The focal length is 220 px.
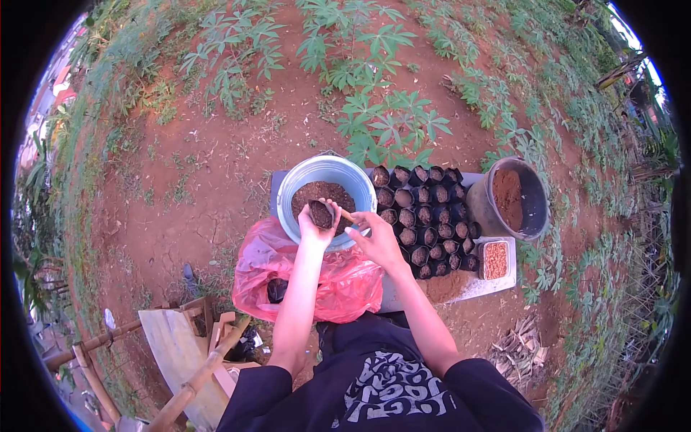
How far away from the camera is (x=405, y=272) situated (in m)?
0.42

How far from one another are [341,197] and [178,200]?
1558 millimetres

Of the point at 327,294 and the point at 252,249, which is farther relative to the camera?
the point at 327,294

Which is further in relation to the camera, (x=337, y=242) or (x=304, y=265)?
(x=337, y=242)

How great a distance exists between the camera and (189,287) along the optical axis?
1.30 m

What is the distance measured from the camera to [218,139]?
1.49 metres

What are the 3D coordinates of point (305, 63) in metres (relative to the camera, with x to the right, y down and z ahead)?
(-0.295, -1.026, 1.145)

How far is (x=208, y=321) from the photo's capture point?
3.799 feet

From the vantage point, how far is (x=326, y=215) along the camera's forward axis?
481 millimetres

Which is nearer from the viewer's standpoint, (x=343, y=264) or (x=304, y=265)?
(x=304, y=265)

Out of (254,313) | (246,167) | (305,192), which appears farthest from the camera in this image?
(246,167)

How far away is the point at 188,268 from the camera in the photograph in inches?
51.84

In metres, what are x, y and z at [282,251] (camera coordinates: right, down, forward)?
(-0.189, 0.082, 0.591)

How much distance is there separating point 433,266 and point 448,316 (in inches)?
44.86

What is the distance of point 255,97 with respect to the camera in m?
1.42

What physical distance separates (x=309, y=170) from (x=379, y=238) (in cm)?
30.0

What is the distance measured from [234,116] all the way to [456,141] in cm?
177.2

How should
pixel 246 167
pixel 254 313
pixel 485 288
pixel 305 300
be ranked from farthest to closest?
pixel 246 167 > pixel 485 288 > pixel 254 313 > pixel 305 300

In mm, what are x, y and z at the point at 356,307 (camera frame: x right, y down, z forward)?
(18, 243, 592)

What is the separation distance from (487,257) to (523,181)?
344 millimetres

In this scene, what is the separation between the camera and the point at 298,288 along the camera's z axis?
42.6cm

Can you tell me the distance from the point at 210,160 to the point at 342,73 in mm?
1211

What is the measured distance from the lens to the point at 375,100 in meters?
1.55
